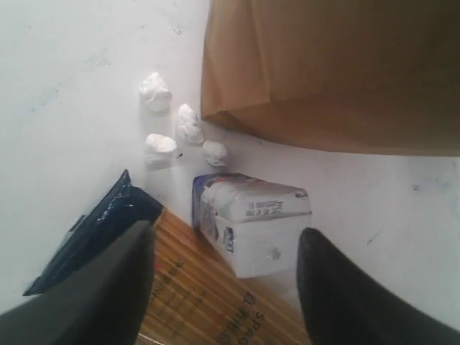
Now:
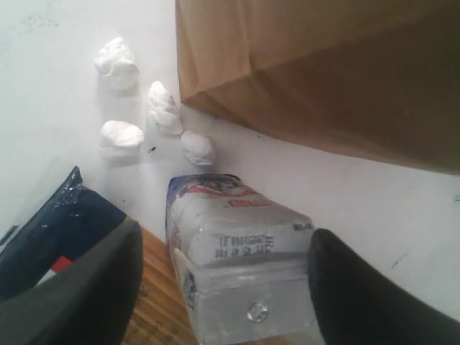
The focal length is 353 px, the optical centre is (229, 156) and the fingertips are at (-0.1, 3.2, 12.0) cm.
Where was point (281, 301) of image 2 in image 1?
[289, 245]
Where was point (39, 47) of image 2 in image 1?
[97, 80]
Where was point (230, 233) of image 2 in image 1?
[254, 200]
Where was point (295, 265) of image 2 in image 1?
[298, 220]
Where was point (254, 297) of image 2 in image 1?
[271, 242]
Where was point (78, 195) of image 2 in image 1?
[129, 191]
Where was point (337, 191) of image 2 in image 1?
[322, 183]
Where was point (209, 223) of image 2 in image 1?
[241, 194]
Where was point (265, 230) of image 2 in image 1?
[277, 197]
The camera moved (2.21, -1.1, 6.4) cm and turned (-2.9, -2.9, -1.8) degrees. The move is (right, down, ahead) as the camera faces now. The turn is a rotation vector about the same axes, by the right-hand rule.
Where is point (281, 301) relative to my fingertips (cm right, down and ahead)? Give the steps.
Match in image 1: (289, 245)
Lens distortion: small
Without the rotation = (289, 245) rotated by (2.9, 2.9, 1.8) degrees = (304, 229)
Disparity in y = 229 - 301 = -72 px
Pixels from centre = 229 - 156 = 73 px
Depth = (focal length × move down - pixels from centre × move ahead) / disparity = (353 × (-1.1) - 73 × 6.4) / (-72) = (-388.3 - 467.2) / (-72) = -855.5 / (-72) = 11.9 cm
Right of the camera = (x - centre x) × depth / focal length = (281 - 229) × 11.9 / 353 = 1.8 cm
Down from the camera = (y - centre y) × depth / focal length = (301 - 156) × 11.9 / 353 = 4.9 cm
From the fingertips = (right, down, depth) - fingertips = (1.8, 4.9, 11.9) - (-0.1, 3.2, 12.0) = (1.9, 1.7, -0.1) cm
Is that point where the fingertips would close? maybe
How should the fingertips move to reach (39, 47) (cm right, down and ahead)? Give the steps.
Match in image 1: (97, 80)
Lens distortion: small
Without the rotation = (97, 80) rotated by (2.9, 2.9, 1.8) degrees = (118, 59)
Disparity in x = 118 - 39 = 79 px
Pixels from centre = 118 - 229 = -111 px
Depth = (focal length × move right - pixels from centre × move ahead) / disparity = (353 × 2.21 - (-111) × 6.4) / 79 = (780.13 - (-710.4)) / 79 = 1490.53 / 79 = 18.9 cm
Right of the camera ≈ -10.0 cm
Down from the camera ≈ -5.8 cm
From the fingertips = (right, down, depth) - fingertips = (-10.0, -5.8, 18.9) - (-0.1, 3.2, 12.0) = (-9.9, -9.0, 6.9) cm
Is that point where the fingertips would close? no
